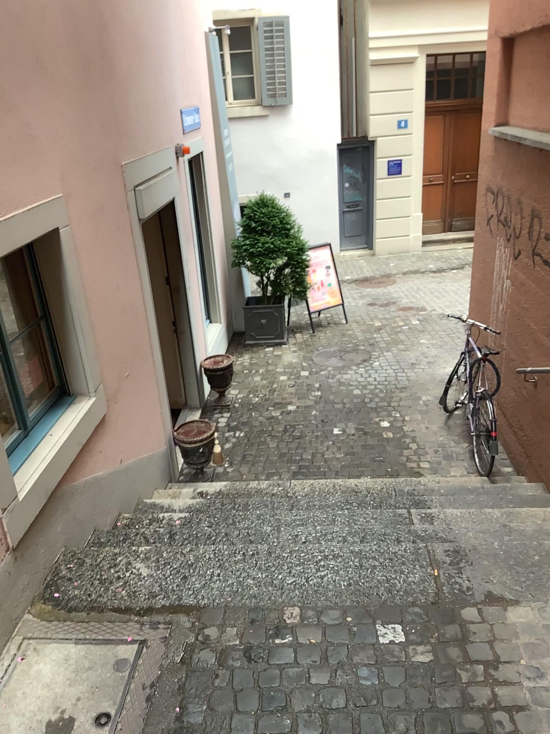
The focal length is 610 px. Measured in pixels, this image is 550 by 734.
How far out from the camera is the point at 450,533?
301cm

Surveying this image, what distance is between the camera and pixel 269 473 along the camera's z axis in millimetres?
4723

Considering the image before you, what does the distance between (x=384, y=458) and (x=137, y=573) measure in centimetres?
258

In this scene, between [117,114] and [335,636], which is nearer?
[335,636]

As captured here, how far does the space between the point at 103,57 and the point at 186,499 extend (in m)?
2.84

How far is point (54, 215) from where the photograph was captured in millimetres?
2832

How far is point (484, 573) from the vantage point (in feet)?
8.65

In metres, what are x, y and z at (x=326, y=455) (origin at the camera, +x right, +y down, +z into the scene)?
(0.43, 0.79, 5.00)

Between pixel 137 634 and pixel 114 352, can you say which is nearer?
pixel 137 634

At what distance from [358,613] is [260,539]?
85 cm

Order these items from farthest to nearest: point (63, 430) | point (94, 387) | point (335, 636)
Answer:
point (94, 387) > point (63, 430) > point (335, 636)

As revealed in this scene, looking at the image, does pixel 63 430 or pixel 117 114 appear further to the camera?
pixel 117 114

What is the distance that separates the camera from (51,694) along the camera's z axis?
7.17 ft

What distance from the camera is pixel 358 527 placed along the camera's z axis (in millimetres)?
3242

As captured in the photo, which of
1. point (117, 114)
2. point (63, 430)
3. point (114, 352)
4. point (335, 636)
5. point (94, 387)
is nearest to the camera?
point (335, 636)

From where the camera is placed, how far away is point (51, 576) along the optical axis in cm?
277

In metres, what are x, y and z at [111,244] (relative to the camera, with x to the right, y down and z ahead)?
(-1.00, -0.71, 3.77)

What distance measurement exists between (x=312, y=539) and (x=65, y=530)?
122 centimetres

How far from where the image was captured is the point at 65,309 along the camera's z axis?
3203mm

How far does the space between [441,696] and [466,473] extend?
2.62 m

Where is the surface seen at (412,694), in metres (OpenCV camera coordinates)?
(0.47, 1.14, 2.09)

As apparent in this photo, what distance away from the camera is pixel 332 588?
8.47 ft

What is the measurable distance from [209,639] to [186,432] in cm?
264
